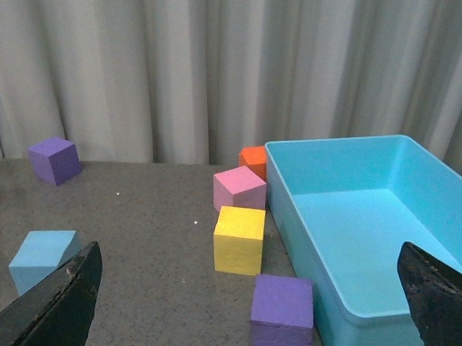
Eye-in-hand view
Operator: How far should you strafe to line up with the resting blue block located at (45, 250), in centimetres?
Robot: left by 20.0 centimetres
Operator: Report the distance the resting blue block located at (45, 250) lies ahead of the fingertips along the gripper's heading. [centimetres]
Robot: 23.4 centimetres
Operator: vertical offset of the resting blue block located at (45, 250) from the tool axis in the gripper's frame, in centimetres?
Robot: down by 21.5 centimetres
